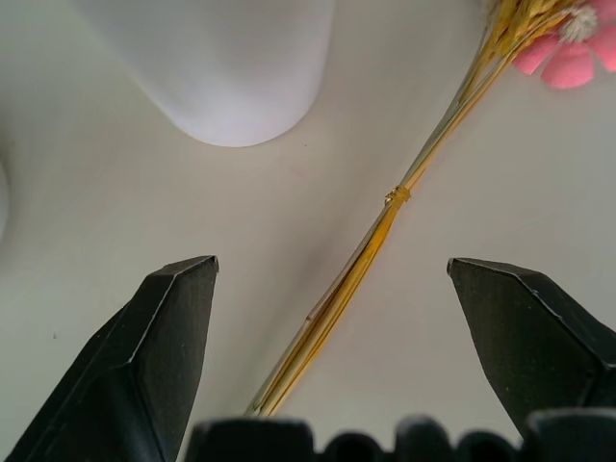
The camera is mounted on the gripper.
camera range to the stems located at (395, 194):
15.4 cm
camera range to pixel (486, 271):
8.6 cm
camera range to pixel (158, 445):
6.4 cm
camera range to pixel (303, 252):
15.7 cm
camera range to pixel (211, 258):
10.4 cm
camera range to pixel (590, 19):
15.9 cm
